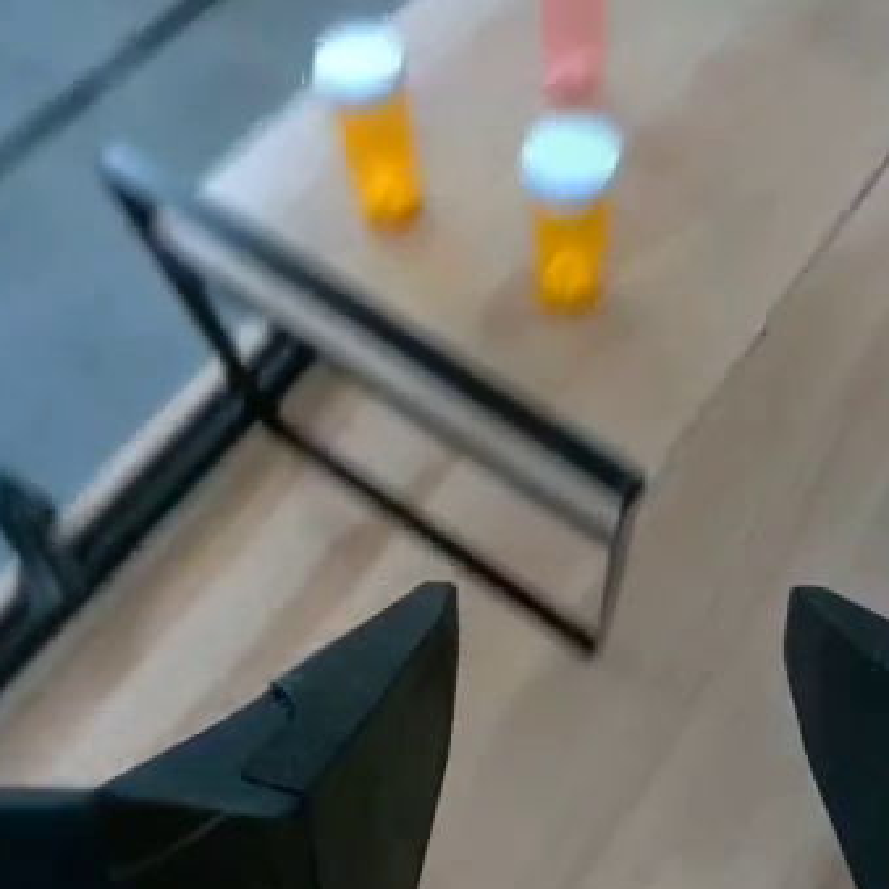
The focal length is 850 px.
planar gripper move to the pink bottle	0.8 centimeters to the left; 9.6 centimeters up
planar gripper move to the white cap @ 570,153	0.8 centimeters to the left; 6.0 centimeters up
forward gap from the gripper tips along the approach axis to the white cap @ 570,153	14.9 centimeters
